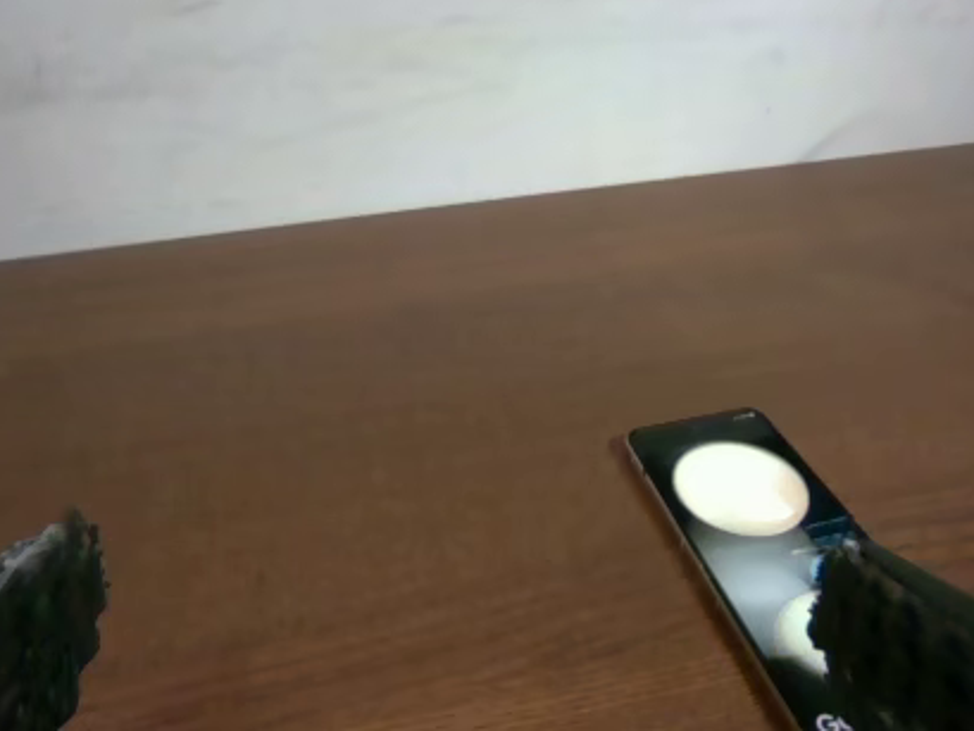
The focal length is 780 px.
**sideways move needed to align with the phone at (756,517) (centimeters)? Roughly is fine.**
right: 12

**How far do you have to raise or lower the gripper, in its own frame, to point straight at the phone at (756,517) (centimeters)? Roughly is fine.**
down: 15

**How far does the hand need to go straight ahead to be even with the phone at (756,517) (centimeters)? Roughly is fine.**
18

